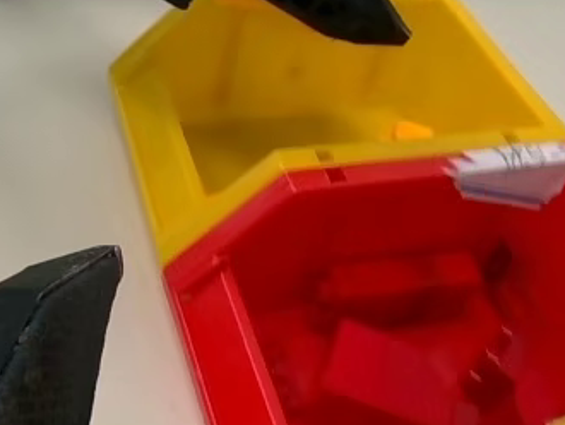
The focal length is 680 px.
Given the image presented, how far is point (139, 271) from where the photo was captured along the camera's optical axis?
289 mm

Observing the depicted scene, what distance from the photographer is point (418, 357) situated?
253mm

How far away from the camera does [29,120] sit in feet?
1.076

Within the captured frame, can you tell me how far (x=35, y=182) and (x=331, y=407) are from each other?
16.7 cm

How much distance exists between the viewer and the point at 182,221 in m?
0.249

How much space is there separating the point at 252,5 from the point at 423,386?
0.165 m

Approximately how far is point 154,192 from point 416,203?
10.1cm

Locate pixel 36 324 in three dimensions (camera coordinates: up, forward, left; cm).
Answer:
(-1.2, 7.2, 2.6)

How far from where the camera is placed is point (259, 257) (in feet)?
0.787

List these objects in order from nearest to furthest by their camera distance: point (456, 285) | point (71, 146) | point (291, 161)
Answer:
point (291, 161) → point (456, 285) → point (71, 146)

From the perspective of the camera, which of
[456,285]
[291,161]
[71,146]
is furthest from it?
[71,146]

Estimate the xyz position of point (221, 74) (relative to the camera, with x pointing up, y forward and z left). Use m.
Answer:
(0.067, 0.329, 0.030)

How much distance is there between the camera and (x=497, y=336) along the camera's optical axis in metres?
0.290

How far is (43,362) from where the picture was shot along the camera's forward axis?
73 mm

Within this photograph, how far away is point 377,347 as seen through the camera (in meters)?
0.251

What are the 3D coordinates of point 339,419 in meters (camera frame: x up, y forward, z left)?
(-0.074, 0.244, -0.021)

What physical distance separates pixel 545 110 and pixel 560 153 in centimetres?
3.9

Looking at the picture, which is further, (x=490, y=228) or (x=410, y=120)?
(x=410, y=120)

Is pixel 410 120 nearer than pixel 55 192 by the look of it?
No

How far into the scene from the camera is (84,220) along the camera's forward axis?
0.979ft

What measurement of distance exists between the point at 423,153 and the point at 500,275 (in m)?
0.081

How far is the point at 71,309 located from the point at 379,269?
19.2cm

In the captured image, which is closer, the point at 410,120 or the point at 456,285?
the point at 456,285
